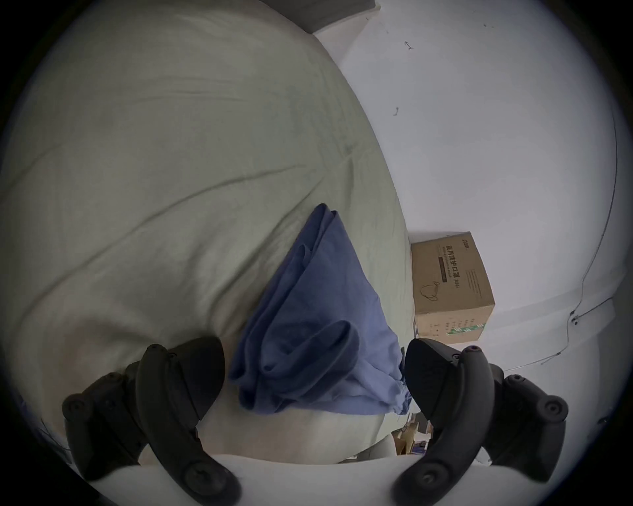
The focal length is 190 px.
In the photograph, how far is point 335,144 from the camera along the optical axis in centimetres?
26.7

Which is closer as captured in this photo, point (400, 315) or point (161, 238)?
point (161, 238)

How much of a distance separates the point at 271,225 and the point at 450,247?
136.7 cm

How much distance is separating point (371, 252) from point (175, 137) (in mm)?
310

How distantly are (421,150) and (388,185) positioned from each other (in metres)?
0.401

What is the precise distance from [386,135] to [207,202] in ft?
3.517

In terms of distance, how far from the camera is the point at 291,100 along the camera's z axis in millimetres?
178

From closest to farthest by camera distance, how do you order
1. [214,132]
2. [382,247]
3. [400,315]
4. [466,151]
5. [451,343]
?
[214,132] < [382,247] < [400,315] < [466,151] < [451,343]

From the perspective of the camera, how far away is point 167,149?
0.066m

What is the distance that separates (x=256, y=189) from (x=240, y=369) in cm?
11.2

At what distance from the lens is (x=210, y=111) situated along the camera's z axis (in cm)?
8.7

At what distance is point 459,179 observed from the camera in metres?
0.858

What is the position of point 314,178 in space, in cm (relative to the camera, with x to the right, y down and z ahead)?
(-0.3, -8.0, 18.8)

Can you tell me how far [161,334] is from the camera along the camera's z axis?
0.183 ft

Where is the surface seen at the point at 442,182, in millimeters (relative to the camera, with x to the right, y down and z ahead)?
(763, -432, 920)

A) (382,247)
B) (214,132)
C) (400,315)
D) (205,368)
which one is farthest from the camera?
(400,315)

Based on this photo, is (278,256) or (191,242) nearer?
(191,242)

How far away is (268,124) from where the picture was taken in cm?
13.7

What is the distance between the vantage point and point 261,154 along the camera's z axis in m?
0.127

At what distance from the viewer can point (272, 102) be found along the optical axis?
146mm

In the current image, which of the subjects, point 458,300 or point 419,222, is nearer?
point 458,300

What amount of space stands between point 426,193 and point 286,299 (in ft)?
3.958

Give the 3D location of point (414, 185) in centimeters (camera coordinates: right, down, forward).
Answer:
(60.0, -41.7, 100.4)
